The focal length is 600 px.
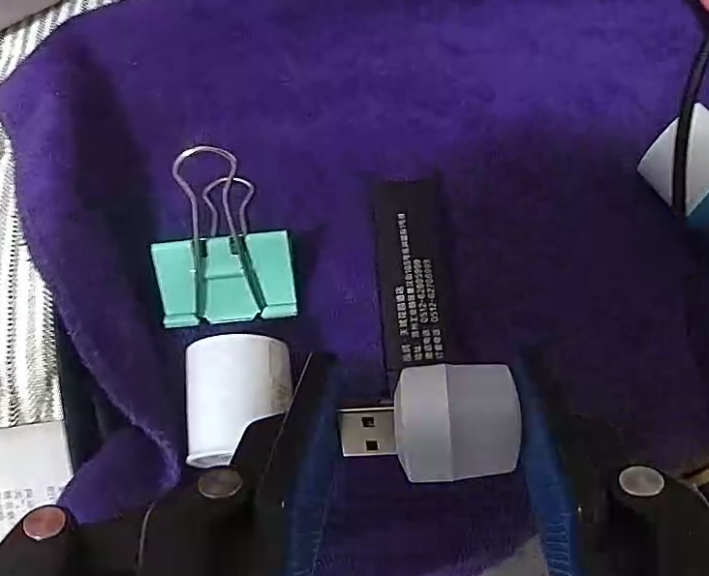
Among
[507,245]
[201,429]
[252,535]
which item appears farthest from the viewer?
[507,245]

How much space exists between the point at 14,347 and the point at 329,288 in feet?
0.373

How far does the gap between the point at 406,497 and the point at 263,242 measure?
82mm

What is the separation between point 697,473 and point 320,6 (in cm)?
21.6

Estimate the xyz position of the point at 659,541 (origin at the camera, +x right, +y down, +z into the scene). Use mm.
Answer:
(38, 34, 65)

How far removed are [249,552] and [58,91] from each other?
0.563 feet

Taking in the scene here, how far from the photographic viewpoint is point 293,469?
87 millimetres

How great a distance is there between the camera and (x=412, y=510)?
156mm

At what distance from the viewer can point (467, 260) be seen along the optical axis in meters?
0.189

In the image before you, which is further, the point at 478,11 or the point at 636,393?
the point at 478,11

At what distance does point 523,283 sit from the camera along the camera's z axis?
0.185m

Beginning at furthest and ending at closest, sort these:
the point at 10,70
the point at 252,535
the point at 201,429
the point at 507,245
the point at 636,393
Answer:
the point at 10,70 > the point at 507,245 > the point at 636,393 > the point at 201,429 > the point at 252,535

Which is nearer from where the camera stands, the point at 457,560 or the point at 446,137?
the point at 457,560

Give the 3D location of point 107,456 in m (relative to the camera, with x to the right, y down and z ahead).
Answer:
(-0.062, 0.043, 0.136)

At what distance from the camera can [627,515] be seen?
0.072 meters

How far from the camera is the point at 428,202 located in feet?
0.610

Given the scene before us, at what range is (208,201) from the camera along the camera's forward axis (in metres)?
0.198

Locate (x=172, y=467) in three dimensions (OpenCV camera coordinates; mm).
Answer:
(-48, 47, 147)

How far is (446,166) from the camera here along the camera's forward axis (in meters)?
0.204

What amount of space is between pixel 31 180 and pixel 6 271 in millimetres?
48

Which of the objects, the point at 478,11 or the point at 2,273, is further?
the point at 478,11

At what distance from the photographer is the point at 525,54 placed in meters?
0.229

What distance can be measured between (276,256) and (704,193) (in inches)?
5.50
